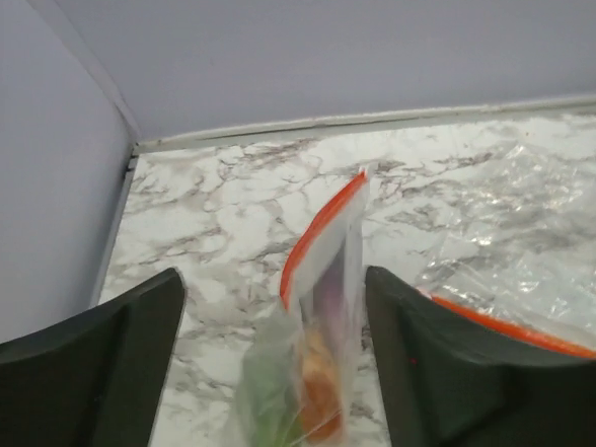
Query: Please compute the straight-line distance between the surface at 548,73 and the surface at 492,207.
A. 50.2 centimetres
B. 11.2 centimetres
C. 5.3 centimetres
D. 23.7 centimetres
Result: D
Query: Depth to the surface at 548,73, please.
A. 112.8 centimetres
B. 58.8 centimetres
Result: B
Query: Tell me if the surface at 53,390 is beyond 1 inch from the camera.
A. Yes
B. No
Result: A
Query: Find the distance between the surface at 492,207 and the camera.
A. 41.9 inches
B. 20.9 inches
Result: B
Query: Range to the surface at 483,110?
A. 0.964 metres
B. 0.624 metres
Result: B
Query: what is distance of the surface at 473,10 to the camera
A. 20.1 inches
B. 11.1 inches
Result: A
